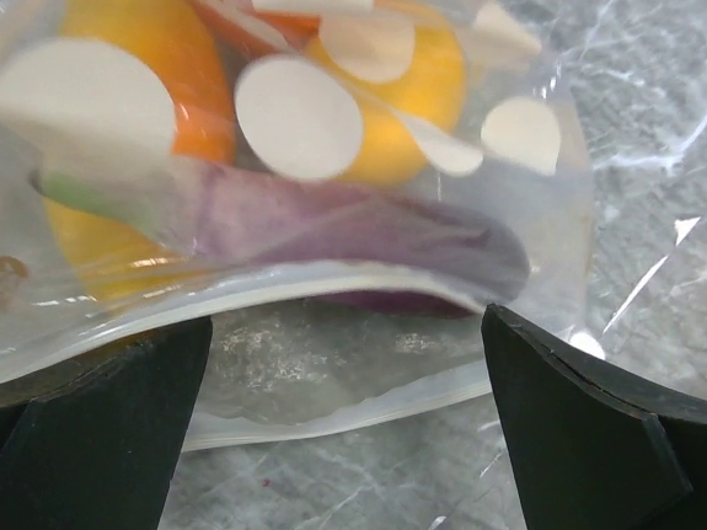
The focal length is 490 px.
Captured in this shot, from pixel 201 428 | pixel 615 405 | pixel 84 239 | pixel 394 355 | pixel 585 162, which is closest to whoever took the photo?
pixel 615 405

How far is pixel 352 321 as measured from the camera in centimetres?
20.0

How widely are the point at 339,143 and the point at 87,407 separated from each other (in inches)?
3.99

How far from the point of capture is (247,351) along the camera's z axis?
0.620ft

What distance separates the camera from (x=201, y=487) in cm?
17.8

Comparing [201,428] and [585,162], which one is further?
[585,162]

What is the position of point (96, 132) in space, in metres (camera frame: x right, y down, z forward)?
(-0.070, -0.036, 0.131)

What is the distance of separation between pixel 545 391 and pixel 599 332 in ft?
0.517

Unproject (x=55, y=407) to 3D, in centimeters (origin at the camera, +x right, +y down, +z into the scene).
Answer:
(-4.8, 2.3, 7.8)

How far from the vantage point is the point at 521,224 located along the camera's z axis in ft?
0.733

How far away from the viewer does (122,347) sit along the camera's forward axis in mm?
108

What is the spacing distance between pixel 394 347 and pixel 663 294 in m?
0.154

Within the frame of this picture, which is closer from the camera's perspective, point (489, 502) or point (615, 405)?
point (615, 405)

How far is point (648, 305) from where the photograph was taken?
9.66 inches

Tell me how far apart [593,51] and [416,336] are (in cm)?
20.6

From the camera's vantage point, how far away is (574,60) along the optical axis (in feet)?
0.888

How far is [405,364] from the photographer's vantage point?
202 mm

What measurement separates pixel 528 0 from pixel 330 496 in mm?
279

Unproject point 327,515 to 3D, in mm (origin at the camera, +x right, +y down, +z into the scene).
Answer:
(-10, 96, 186)

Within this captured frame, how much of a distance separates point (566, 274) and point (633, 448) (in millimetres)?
182

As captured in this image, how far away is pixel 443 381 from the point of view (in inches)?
8.04

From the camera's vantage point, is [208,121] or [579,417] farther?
[208,121]

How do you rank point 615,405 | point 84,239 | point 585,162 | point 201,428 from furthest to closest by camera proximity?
1. point 585,162
2. point 201,428
3. point 84,239
4. point 615,405
